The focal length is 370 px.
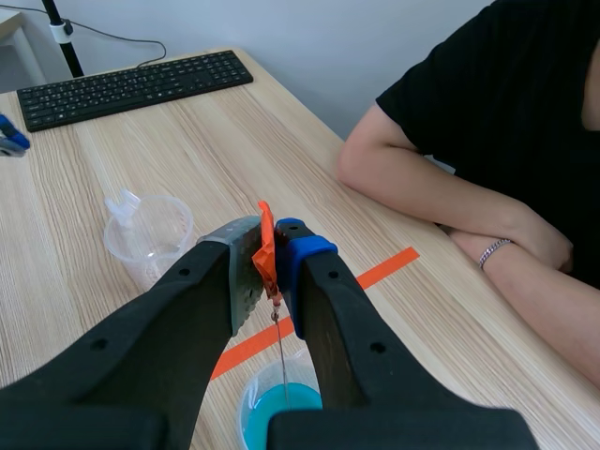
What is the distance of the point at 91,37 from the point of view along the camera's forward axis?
0.896 m

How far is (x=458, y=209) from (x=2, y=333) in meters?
0.569

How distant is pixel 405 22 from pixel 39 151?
0.720m

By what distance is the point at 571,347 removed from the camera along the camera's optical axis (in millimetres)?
413

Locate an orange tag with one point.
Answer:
(267,249)

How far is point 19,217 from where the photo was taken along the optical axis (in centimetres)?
49.6

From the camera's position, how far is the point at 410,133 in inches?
20.12

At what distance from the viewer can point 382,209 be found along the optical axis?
0.562m

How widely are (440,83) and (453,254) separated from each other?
0.233 meters

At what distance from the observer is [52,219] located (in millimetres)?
500

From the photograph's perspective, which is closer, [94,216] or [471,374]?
[471,374]

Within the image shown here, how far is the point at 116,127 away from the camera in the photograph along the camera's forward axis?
0.636m

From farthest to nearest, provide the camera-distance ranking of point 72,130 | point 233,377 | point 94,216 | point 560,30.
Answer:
point 72,130 → point 94,216 → point 560,30 → point 233,377

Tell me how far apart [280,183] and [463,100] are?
0.285 meters

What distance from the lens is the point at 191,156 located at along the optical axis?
0.605 meters

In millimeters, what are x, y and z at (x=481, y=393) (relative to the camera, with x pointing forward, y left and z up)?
(397, -192, -186)

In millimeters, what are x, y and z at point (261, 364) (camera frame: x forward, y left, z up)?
(399, 49, -154)

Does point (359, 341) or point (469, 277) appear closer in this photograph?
point (359, 341)
